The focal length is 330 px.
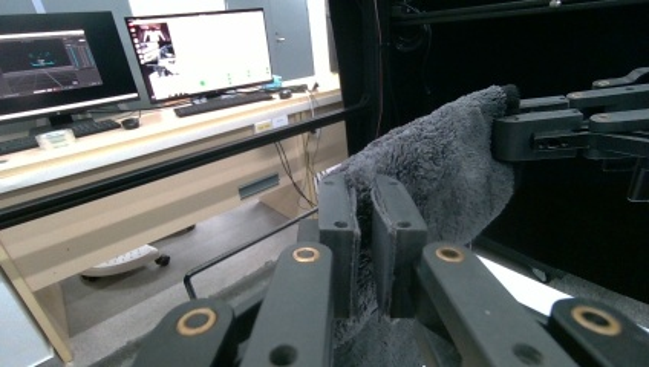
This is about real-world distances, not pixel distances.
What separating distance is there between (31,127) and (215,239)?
95.1 cm

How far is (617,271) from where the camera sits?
1085 mm

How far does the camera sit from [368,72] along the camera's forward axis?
1387mm

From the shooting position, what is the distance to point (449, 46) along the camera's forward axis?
1271 millimetres

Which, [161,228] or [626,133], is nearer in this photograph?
[626,133]

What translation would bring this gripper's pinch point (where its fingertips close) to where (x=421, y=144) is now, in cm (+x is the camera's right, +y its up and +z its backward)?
(3.3, 2.5, -3.3)

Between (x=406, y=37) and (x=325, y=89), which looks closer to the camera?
(x=406, y=37)

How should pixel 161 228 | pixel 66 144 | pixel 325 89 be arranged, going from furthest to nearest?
pixel 325 89
pixel 161 228
pixel 66 144

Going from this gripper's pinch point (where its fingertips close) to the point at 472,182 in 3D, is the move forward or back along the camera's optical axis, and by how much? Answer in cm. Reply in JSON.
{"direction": "forward", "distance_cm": 5.9}

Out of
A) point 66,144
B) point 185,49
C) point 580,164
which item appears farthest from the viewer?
point 185,49

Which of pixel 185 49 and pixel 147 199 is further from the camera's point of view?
pixel 185 49

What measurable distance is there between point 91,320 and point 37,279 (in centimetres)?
39.1

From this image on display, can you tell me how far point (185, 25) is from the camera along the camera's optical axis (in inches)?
57.41

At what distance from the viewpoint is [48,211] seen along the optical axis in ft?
2.60

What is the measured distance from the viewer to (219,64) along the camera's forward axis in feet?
5.22

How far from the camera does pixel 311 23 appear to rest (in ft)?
15.25

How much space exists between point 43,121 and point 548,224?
2.05m

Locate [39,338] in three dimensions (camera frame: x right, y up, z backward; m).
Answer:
(-0.966, -0.524, -1.115)

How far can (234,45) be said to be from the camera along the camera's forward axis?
159.9cm

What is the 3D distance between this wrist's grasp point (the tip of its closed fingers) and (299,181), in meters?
1.59

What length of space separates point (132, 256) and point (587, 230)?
1891 millimetres

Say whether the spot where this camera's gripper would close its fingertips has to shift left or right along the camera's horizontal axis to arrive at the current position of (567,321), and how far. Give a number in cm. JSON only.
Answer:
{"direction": "right", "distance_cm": 2.9}

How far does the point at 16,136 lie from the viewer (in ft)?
4.30

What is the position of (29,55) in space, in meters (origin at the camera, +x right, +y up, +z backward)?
(-1.096, 0.476, -1.226)

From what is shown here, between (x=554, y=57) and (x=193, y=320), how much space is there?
1284 millimetres

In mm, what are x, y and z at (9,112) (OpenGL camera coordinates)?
(-1181, 268, -1238)

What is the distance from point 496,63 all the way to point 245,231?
146.9 cm
